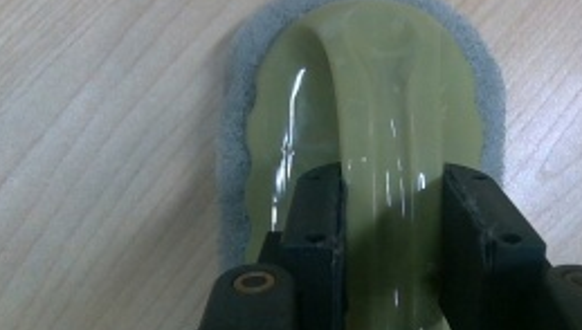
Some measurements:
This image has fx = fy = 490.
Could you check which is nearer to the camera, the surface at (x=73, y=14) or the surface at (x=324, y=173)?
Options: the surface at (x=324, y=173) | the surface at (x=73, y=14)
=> the surface at (x=324, y=173)
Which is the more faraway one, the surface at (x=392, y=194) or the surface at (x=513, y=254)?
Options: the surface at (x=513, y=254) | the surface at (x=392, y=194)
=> the surface at (x=392, y=194)
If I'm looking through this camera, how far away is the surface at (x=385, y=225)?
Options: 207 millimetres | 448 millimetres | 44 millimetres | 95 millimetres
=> 95 millimetres
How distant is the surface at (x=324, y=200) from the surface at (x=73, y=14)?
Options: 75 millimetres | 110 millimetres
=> 110 millimetres
